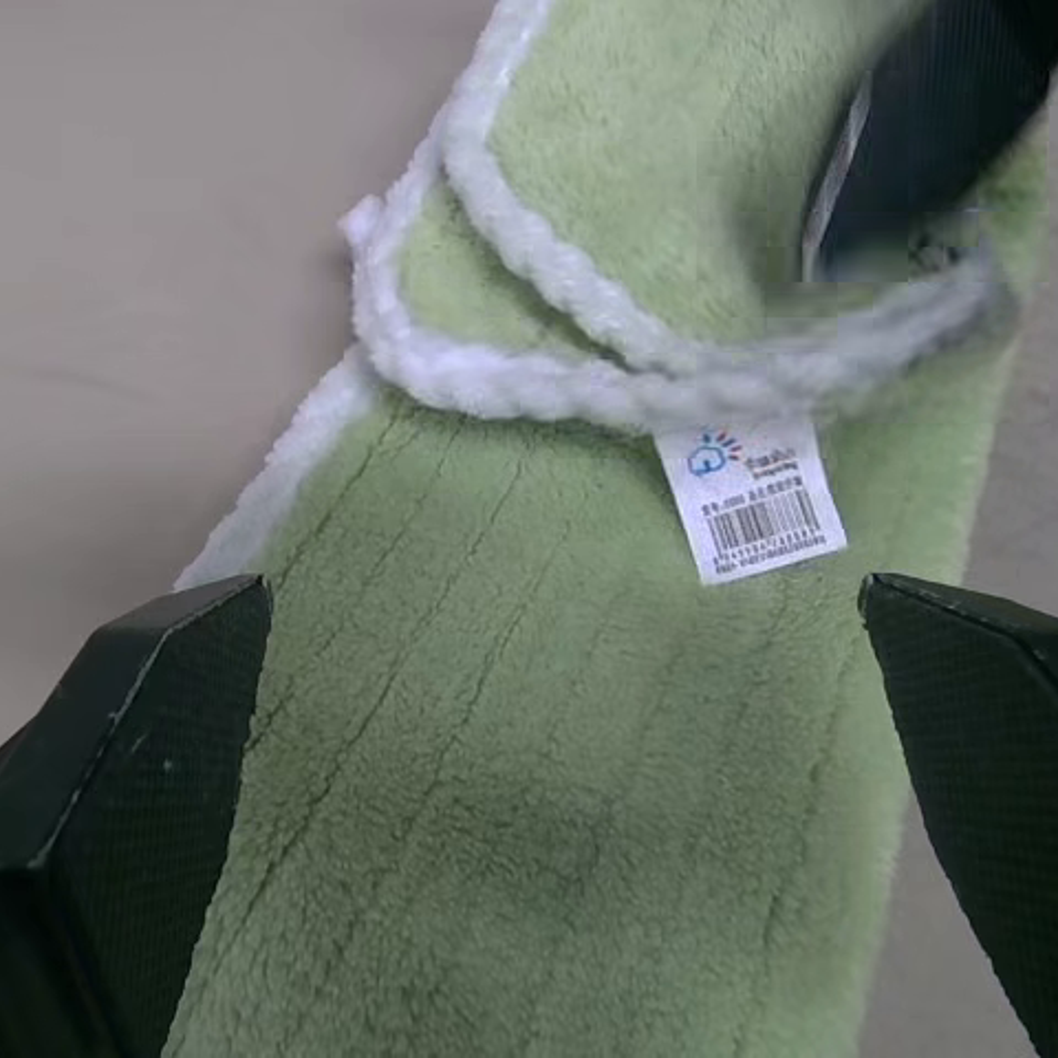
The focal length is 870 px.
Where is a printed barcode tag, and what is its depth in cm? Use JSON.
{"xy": [750, 497], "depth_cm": 14.0}
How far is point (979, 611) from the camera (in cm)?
8.1
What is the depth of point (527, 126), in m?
0.15
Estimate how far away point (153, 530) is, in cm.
15.5
